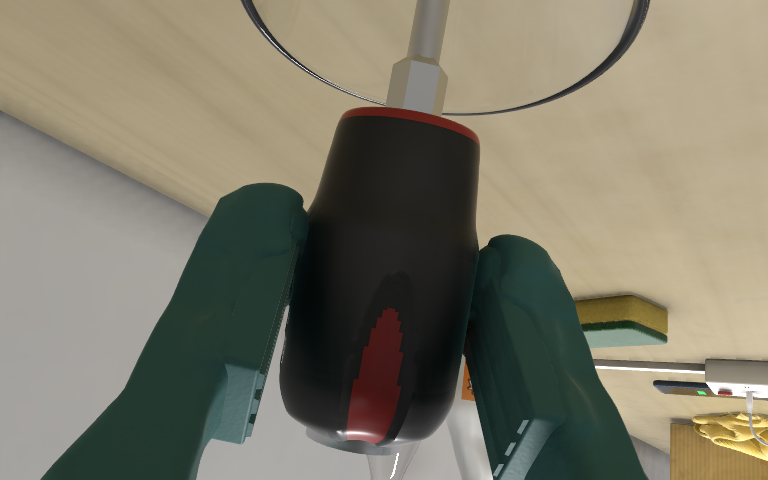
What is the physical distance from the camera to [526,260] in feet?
0.37

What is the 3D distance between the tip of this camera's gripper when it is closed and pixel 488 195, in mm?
327

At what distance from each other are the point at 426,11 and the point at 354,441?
0.08 meters

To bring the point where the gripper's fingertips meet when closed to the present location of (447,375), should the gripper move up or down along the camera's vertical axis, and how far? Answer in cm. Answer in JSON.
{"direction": "down", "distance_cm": 1.8}

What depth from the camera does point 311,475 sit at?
2.186ft

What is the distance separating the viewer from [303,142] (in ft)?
1.33

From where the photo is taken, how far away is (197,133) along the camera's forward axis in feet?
1.36

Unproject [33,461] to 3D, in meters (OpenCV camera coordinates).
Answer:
(-0.225, 0.142, 0.432)

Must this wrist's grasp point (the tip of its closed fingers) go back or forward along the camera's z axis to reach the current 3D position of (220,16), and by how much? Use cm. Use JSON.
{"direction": "forward", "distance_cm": 17.5}

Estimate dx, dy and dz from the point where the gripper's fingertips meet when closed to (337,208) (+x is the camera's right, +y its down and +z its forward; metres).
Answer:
(-0.007, -0.009, -0.015)

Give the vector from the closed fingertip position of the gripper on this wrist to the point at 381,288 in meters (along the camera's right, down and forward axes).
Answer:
(0.000, 0.003, -0.019)

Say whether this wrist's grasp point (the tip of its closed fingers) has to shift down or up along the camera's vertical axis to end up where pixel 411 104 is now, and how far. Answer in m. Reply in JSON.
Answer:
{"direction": "up", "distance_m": 0.028}

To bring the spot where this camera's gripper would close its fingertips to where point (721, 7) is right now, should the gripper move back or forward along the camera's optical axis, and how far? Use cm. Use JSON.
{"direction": "forward", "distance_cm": 12.5}

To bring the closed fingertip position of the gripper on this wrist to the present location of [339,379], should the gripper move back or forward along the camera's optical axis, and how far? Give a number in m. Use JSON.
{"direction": "back", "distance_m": 0.020}

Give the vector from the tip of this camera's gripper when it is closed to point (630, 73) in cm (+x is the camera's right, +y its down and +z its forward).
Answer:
(10.8, -7.7, 17.1)

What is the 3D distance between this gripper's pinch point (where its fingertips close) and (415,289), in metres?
0.02

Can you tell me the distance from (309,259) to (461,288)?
0.083 ft

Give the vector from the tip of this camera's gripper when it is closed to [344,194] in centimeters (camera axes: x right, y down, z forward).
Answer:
(-0.6, -1.2, -1.4)

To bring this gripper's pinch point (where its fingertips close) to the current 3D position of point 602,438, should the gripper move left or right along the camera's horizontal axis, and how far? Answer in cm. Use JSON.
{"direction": "right", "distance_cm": 3.0}

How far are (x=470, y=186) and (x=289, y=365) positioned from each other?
4.2 centimetres
